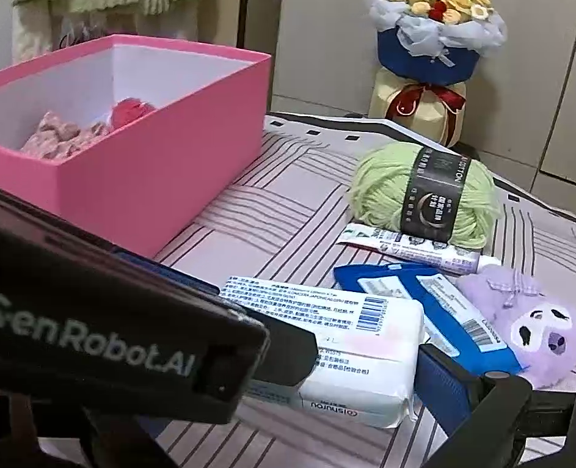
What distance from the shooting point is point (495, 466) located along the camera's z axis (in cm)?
6.2

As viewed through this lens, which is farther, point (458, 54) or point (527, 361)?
point (458, 54)

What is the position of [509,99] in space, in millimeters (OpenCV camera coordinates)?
(508, -316, 933)

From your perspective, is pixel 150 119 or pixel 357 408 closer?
pixel 357 408

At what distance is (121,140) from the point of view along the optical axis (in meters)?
0.24

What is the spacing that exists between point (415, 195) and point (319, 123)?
0.32 metres

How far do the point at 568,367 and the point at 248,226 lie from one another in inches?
10.45

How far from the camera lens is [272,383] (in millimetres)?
128

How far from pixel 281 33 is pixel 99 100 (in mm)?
722

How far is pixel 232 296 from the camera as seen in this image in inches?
6.16

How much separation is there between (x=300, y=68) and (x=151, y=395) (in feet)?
3.74

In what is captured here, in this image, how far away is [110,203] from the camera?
9.98 inches

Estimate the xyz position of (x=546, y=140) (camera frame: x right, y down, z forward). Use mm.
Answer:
(609, -225, 935)

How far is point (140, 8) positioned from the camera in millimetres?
1051

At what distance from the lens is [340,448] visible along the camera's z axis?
0.699ft

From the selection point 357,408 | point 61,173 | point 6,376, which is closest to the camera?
point 6,376

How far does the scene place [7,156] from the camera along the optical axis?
0.21 m

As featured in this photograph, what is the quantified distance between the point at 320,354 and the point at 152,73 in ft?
1.44

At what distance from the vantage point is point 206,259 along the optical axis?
330mm

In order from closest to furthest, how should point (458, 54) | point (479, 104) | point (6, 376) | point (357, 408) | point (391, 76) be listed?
point (6, 376) → point (357, 408) → point (458, 54) → point (391, 76) → point (479, 104)

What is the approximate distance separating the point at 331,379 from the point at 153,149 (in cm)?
20.5

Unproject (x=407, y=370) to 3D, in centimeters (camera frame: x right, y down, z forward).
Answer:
(3.6, 4.0, 12.8)

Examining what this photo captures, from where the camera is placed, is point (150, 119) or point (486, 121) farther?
point (486, 121)
